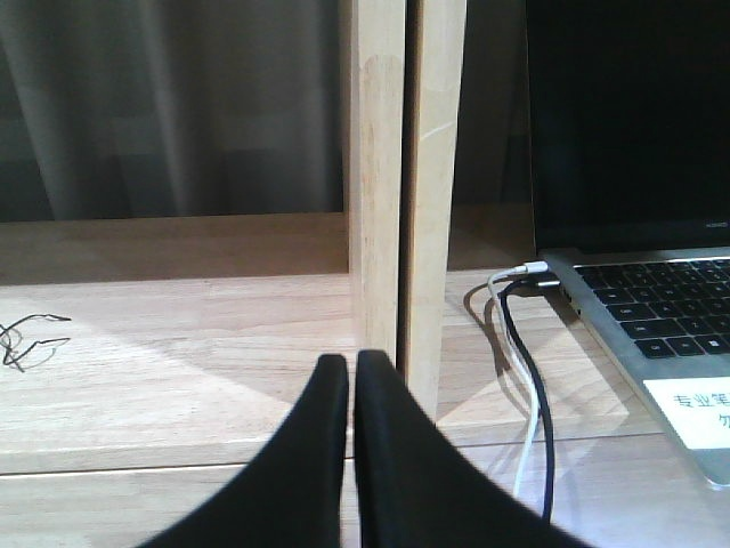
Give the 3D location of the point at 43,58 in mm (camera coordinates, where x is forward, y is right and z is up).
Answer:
(560, -304, 189)

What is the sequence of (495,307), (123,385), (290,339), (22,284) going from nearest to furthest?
(123,385)
(290,339)
(495,307)
(22,284)

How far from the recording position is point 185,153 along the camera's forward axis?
24.65 inches

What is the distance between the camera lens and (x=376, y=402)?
0.093 m

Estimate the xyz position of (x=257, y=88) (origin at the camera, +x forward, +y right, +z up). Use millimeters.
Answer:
(600, -102, 172)

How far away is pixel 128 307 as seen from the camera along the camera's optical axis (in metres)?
0.428

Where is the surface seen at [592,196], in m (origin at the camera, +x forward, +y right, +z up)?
(0.471, 0.198, 0.044)

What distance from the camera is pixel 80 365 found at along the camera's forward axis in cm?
36.8

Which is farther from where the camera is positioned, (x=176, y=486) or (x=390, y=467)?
(x=176, y=486)

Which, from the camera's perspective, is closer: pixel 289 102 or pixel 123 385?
pixel 123 385

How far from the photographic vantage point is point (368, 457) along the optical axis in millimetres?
78

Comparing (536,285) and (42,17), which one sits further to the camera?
(42,17)

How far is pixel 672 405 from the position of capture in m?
0.317

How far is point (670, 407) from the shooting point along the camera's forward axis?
0.316 metres

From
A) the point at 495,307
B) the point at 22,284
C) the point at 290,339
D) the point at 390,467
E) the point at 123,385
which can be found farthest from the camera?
the point at 22,284

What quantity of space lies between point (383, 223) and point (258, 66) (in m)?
0.396

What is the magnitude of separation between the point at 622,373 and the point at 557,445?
63 mm

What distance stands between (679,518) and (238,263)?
0.368 metres

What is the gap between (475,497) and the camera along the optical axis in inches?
2.64

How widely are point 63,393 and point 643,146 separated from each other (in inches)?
18.34

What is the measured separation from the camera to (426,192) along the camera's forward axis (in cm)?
25.3

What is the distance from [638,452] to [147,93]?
543 mm

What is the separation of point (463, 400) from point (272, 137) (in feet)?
1.278
